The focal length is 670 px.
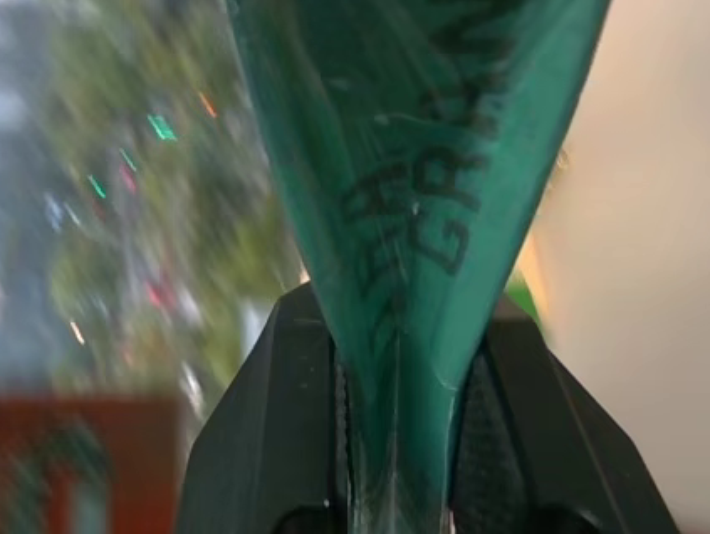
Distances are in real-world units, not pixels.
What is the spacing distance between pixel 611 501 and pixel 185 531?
3.9 centimetres

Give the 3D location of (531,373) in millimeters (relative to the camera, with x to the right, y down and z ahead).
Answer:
(18, 11, 70)

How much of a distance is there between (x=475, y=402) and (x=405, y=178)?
2.6 centimetres

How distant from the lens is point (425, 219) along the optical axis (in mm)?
65

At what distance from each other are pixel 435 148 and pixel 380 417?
1.20 inches

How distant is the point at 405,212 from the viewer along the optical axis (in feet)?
0.213

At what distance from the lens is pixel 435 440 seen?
0.243ft

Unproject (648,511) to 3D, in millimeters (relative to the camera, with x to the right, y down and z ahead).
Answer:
(27, 22, 63)

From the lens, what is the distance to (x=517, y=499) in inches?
2.45

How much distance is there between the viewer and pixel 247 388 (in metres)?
0.067

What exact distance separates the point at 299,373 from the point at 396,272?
0.014 metres

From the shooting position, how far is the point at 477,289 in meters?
0.067

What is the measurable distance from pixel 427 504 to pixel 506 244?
0.033m

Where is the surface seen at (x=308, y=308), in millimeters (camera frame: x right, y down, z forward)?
(-5, 5, 75)

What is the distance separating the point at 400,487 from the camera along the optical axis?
0.077m

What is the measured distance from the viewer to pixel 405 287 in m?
0.068

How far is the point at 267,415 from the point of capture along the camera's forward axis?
2.49 inches
